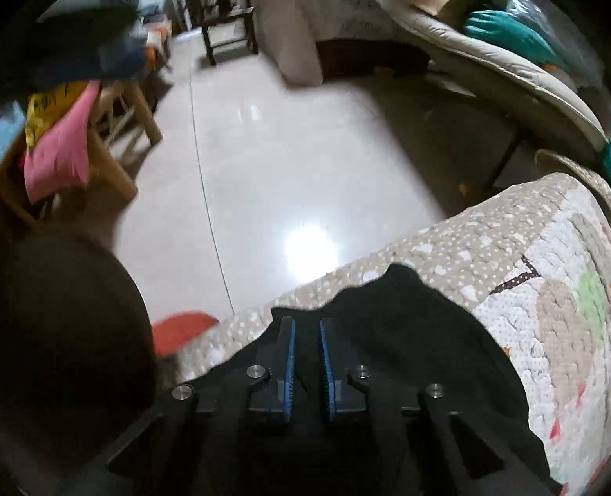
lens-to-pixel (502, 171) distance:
44.1 cm
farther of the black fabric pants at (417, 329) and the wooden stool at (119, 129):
The wooden stool
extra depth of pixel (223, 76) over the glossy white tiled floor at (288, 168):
25.1 cm
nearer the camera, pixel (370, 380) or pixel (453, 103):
Pixel (370, 380)
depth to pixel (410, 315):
12.7 cm
